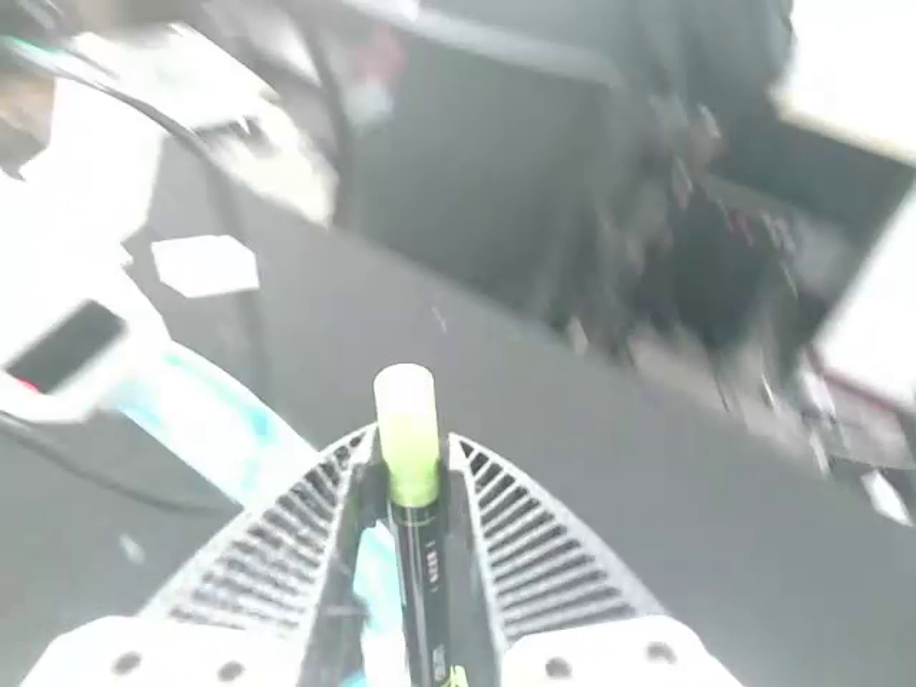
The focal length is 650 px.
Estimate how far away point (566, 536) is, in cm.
9.5
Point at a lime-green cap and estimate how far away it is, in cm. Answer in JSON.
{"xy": [405, 392], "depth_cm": 12.1}
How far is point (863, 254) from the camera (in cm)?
135.4
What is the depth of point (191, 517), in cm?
41.8
